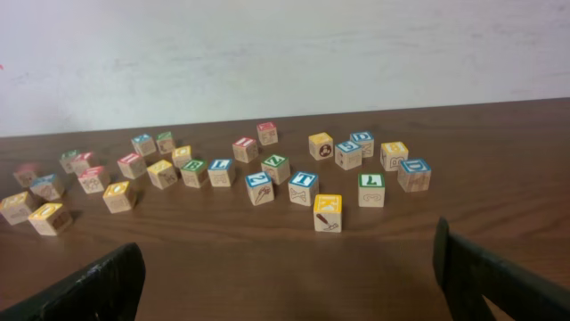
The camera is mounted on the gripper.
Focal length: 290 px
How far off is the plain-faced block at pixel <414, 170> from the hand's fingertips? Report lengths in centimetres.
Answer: About 30.7 centimetres straight-line.
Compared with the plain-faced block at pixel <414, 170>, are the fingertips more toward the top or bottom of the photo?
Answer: The fingertips are nearer the bottom of the photo than the plain-faced block at pixel <414, 170>.
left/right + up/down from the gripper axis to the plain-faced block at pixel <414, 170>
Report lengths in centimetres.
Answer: Shift 16.1 centimetres right and 8.9 centimetres down.
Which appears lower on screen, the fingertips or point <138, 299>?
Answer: In the photo, point <138, 299> appears lower than the fingertips.
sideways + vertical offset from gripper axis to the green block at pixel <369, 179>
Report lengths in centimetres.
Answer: Go 10.4 centimetres right and 9.7 centimetres down.
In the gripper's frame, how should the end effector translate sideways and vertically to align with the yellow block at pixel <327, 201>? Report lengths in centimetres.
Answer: You'd move 4.9 centimetres right and 10.7 centimetres down.
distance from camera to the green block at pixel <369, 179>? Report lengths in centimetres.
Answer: Roughly 35.0 centimetres from the viewpoint.
